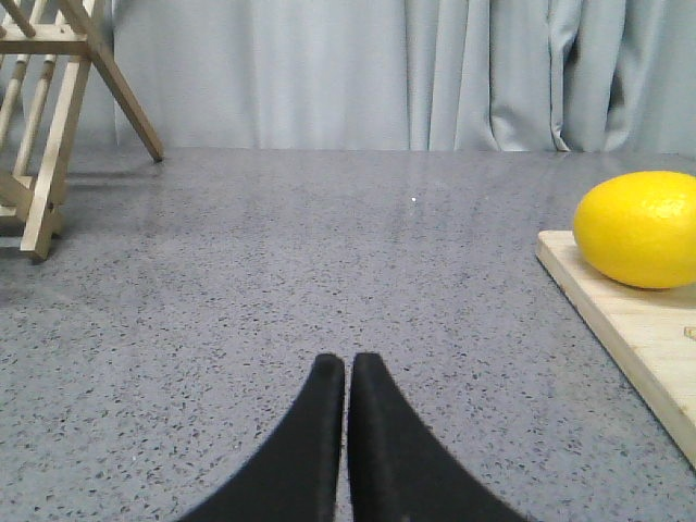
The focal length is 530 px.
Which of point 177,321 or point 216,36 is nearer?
point 177,321

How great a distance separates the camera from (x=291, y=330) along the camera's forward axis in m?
0.30

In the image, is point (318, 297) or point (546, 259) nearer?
point (318, 297)

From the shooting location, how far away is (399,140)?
69.8 cm

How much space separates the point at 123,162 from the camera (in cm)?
61.4

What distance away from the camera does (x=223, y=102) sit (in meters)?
0.67

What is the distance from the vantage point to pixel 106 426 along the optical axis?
23.0 cm

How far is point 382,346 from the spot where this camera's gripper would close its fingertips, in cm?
17.2

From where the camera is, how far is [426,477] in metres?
0.07

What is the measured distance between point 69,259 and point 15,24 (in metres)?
0.20

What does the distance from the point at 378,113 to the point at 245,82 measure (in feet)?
0.56

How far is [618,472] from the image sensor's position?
20.9 cm

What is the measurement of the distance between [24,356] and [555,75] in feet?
2.00

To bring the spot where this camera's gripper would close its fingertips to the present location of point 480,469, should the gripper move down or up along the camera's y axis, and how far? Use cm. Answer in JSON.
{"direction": "down", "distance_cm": 5.7}

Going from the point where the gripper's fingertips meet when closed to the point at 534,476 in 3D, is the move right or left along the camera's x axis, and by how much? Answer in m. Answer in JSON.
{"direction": "right", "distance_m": 0.071}

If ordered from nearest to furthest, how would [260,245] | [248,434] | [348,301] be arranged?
1. [248,434]
2. [348,301]
3. [260,245]

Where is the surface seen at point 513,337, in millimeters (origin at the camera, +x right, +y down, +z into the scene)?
(91, 54, 295)

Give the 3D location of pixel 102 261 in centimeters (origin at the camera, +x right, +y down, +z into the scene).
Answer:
(-17.2, 1.6, 37.7)

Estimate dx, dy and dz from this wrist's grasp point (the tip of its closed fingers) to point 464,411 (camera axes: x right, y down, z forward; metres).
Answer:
(0.052, 0.044, 0.124)

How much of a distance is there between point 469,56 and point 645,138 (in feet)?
0.92

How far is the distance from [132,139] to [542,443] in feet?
2.03

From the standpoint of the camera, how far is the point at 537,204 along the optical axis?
50.3 centimetres

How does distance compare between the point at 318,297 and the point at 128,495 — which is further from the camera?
the point at 318,297

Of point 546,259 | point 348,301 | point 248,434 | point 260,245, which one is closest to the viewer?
point 248,434

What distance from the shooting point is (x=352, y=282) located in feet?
1.16

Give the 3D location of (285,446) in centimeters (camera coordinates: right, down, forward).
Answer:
(-0.9, 2.9, 7.6)

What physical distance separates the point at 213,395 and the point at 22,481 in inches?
3.07
